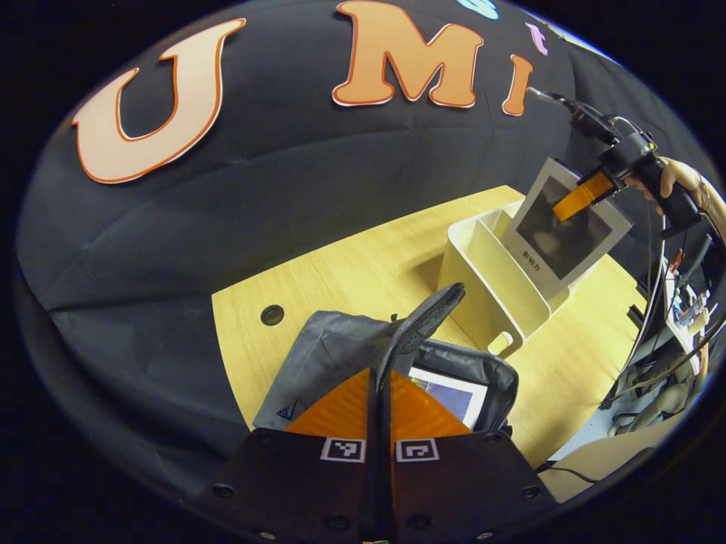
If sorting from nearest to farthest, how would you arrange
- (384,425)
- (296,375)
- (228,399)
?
(384,425)
(296,375)
(228,399)

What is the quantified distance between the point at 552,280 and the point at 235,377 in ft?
2.170

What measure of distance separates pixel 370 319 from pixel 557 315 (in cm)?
45.6

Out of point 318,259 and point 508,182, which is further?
point 508,182

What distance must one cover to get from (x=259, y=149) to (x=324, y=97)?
14.6 cm

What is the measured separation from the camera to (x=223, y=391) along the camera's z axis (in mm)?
450

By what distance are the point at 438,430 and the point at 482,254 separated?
0.451m

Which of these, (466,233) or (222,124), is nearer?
(222,124)

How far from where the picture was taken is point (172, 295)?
0.471 meters

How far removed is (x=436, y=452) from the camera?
54mm

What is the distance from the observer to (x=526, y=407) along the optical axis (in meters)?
0.313

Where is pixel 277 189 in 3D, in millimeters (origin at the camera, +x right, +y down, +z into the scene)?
(-166, -181, 419)

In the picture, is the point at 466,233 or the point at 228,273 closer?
the point at 466,233

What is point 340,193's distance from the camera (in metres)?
0.508

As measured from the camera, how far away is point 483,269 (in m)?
0.462

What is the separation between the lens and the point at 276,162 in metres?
0.369

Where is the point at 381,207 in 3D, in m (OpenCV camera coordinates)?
(0.048, -0.194, 0.614)

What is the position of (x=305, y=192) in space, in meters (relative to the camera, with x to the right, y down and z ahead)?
(-0.119, -0.185, 0.460)

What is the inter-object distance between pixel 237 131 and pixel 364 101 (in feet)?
0.740

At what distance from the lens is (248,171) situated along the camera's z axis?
13.99 inches

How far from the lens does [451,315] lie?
0.494 metres

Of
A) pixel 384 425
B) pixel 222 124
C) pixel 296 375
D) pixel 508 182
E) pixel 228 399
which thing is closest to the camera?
pixel 384 425

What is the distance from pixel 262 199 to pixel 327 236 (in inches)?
8.76
